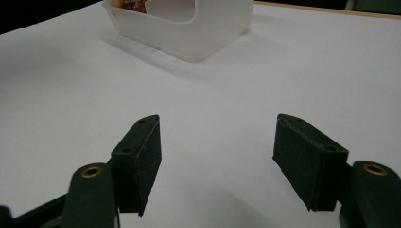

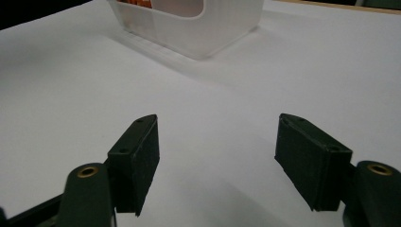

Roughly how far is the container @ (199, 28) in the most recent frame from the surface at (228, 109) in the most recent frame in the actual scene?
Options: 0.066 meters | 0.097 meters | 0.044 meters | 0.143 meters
0.097 meters
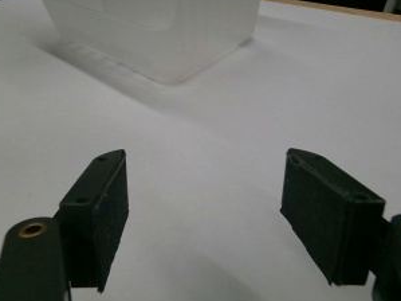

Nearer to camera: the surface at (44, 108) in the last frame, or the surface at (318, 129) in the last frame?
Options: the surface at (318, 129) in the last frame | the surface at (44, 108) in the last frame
the surface at (318, 129) in the last frame
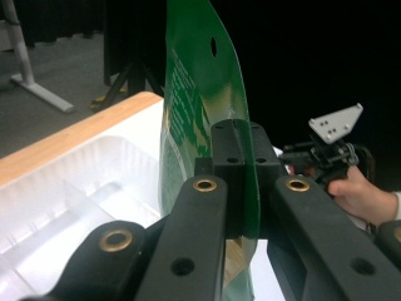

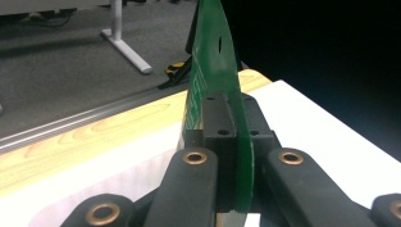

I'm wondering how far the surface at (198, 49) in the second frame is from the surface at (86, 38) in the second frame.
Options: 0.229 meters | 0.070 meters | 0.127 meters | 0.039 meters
0.229 meters
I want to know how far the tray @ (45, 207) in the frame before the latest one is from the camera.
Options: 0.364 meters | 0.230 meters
0.364 meters
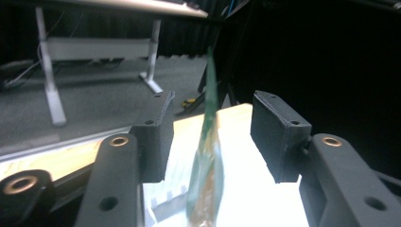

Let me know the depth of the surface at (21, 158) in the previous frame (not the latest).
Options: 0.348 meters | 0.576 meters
0.348 meters
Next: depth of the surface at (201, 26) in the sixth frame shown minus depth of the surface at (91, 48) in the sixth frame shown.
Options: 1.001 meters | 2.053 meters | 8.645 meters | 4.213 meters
1.001 meters
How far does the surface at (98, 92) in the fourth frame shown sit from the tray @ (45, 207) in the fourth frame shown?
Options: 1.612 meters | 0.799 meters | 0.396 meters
1.612 meters
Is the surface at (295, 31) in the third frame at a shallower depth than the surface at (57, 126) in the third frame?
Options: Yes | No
No
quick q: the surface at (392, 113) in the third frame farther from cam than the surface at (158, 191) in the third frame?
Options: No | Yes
Yes
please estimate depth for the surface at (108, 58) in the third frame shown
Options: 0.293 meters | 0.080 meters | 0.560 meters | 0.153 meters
0.293 meters
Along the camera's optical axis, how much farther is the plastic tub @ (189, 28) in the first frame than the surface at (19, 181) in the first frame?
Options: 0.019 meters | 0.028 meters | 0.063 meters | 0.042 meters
0.063 meters
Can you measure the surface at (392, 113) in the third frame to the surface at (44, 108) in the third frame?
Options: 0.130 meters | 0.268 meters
0.268 meters
